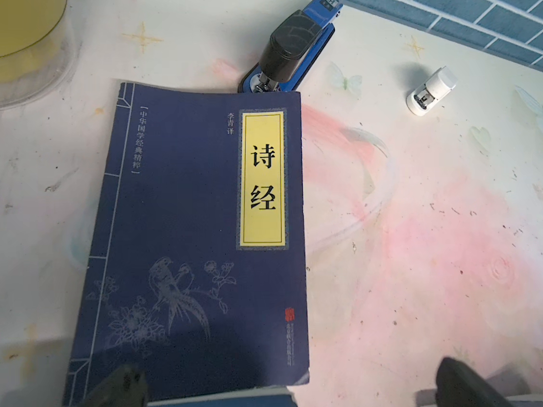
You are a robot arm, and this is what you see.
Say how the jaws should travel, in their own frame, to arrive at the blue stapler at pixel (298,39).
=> 0.2in to the right / 2.7in up / 7.9in forward
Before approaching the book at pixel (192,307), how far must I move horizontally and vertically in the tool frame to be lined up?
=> 2.3in to the left / 2.3in down
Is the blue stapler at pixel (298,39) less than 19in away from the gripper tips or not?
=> yes
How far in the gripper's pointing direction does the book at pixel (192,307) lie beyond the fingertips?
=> 3.1in
